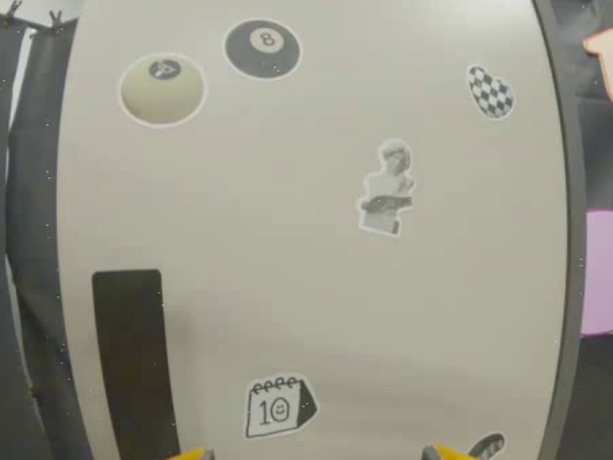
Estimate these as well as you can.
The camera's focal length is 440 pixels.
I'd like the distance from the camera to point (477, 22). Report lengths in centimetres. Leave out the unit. 31.7
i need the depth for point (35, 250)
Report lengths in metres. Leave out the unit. 0.950
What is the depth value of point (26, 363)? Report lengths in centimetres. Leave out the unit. 94.5
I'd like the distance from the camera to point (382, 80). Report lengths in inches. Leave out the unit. 11.2
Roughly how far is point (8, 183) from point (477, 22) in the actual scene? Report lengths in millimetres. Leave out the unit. 1145
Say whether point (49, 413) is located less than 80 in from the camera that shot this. Yes.
